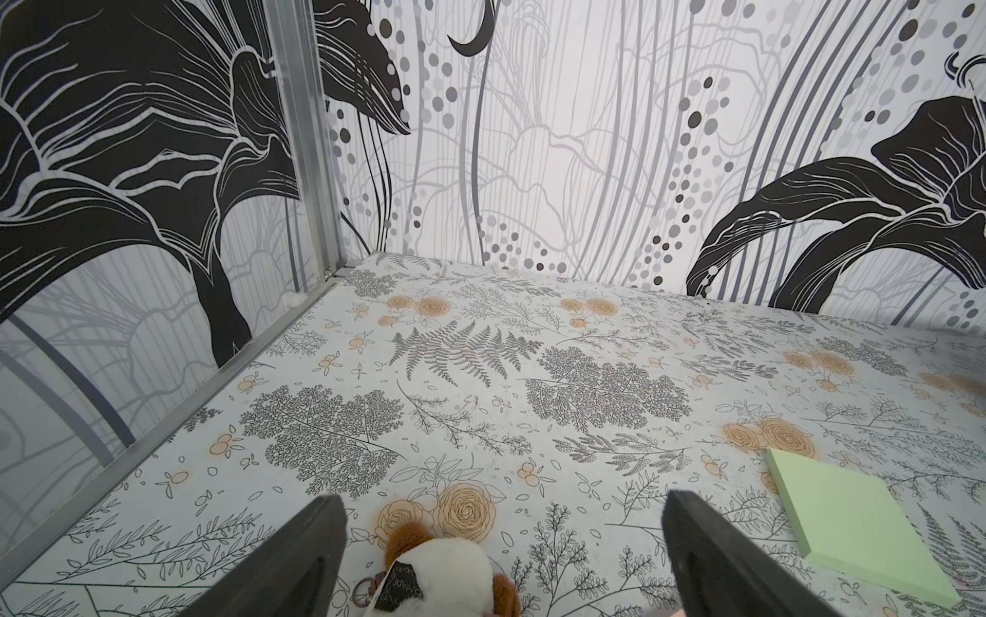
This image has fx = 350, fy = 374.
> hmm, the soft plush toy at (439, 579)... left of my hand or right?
left
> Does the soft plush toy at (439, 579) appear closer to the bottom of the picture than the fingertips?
yes
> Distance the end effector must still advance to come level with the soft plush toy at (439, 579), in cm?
3.1
